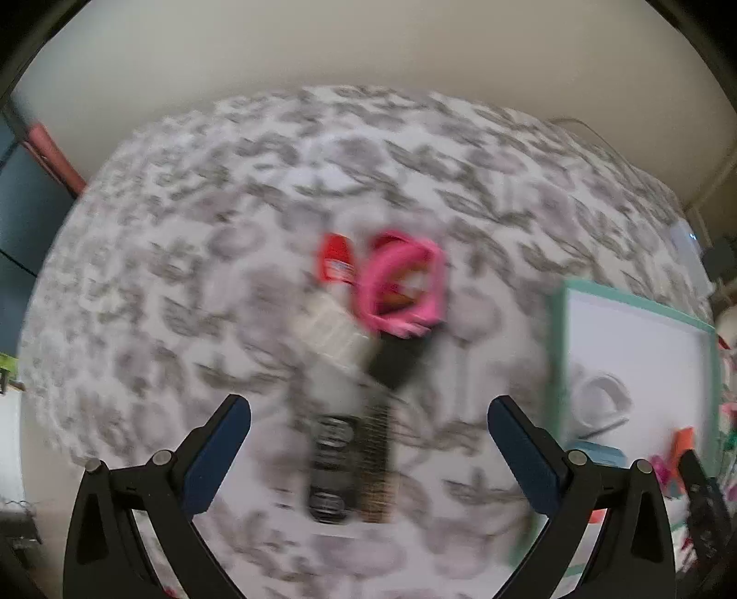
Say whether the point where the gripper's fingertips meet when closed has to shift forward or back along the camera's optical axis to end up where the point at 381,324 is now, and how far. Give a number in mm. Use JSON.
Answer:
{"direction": "forward", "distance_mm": 22}

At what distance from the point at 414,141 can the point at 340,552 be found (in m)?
0.388

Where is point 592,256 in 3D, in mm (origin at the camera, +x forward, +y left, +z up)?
(207, -219, 59)

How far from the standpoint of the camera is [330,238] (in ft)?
0.692

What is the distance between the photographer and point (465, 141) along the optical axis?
264 mm

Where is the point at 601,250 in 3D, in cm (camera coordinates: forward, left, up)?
(20.8, -23.7, 6.7)

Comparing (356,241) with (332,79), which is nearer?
(356,241)

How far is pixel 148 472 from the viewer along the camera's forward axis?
5.2 cm

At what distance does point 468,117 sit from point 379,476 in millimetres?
399

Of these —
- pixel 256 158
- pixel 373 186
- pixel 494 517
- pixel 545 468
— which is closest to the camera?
pixel 545 468

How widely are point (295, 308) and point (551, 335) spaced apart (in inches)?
7.93

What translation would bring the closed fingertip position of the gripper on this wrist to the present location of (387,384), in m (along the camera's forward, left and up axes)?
(0.025, -0.012, -0.004)

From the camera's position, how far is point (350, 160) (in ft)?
0.859

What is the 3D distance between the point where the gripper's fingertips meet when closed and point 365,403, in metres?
0.061

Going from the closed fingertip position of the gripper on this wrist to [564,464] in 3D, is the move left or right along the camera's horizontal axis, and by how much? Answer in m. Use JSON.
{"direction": "right", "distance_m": 0.057}

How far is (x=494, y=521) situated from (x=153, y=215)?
0.486 m

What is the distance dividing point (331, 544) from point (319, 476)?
3.01 inches

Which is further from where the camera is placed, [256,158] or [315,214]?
[256,158]

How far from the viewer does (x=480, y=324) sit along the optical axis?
198mm

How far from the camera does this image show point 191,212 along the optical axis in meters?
0.257

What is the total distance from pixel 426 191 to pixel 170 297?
26.9 centimetres

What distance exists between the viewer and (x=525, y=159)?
25.1cm

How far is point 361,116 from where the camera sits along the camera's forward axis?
0.965 ft

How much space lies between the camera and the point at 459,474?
164 millimetres

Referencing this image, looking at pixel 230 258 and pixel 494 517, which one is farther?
pixel 230 258

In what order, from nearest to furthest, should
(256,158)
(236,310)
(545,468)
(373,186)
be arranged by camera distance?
1. (545,468)
2. (236,310)
3. (373,186)
4. (256,158)

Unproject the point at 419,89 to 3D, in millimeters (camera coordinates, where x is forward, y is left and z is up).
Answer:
(315, -77, 337)
